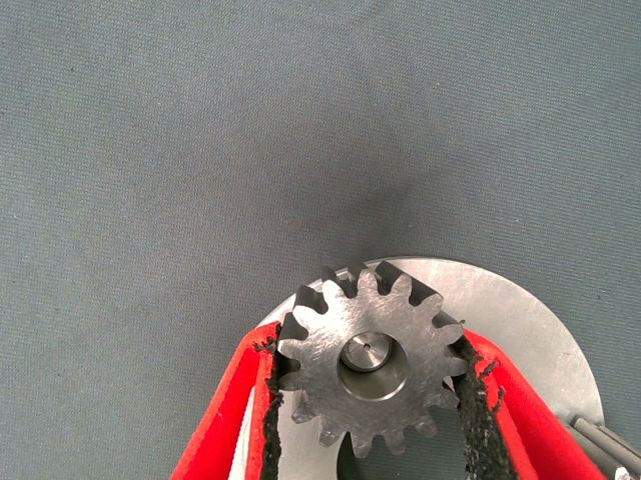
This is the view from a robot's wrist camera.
what depth is the smaller gear near (370, 369) at
Answer in cm.
9.1 centimeters
In the actual world, the round silver plate near (531, 311) is how far from pixel (511, 310), in cm?
0.8 centimeters
For the log: distance between the smaller gear near (370, 369) and pixel (363, 75), in cm?
9.5 centimeters
